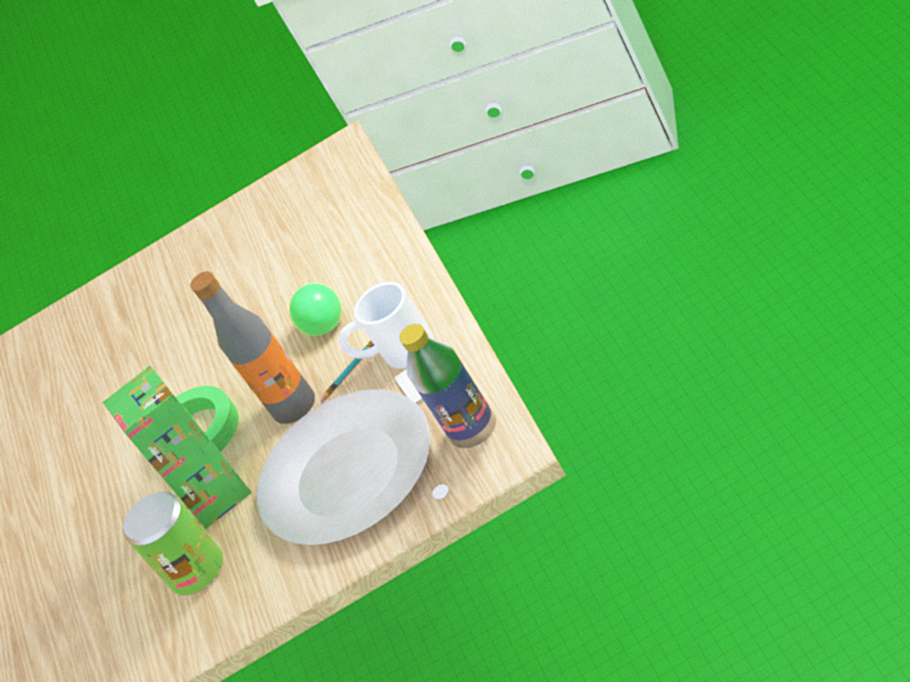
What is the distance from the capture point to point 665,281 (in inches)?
128.95

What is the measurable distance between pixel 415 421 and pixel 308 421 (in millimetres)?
152

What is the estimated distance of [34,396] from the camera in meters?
2.57

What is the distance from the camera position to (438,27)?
10.806 feet

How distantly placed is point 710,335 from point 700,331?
2.3cm

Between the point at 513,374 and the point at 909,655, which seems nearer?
the point at 909,655

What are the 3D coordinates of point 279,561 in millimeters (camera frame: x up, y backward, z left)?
(-252, -2162, 201)

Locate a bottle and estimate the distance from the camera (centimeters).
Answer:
(446,388), 208.9 centimeters

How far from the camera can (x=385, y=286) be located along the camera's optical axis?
2.28 metres

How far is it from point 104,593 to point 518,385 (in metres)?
1.16

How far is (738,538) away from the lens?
9.325 feet

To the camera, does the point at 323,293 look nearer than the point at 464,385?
No

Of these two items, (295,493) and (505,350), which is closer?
(295,493)

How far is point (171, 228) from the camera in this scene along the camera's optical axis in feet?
13.16

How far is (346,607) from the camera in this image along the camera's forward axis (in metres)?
3.08

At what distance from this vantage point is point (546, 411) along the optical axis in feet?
10.46

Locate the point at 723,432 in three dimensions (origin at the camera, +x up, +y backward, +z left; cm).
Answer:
(-14.5, -299.4, -42.5)

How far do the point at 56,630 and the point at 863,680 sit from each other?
1097 millimetres
